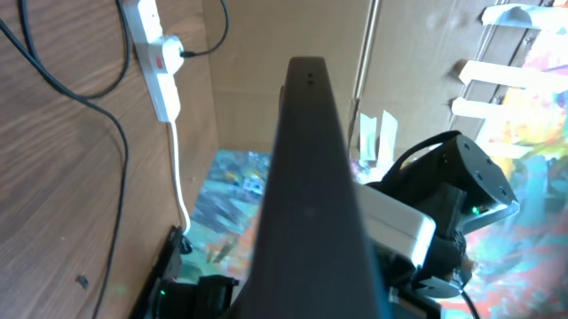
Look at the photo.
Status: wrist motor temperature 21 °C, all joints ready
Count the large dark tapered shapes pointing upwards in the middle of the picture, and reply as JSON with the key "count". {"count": 1}
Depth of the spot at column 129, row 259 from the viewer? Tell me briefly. It's roughly 463 mm from the lens.
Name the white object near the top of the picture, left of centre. a power strip
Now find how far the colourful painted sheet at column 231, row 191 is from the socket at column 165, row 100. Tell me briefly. My estimate is 647 mm.
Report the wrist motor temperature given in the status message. 21 °C
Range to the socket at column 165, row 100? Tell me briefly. Looks like 506 mm.
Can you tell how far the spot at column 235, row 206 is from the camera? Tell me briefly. Depth: 1158 mm.
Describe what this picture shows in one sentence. A blurry dark tapered gripper part fills the middle of the view, with a brown wooden surface, black cables and a white power strip on the left, and cardboard, colourful painted material and black-and-white equipment behind it and to the right.
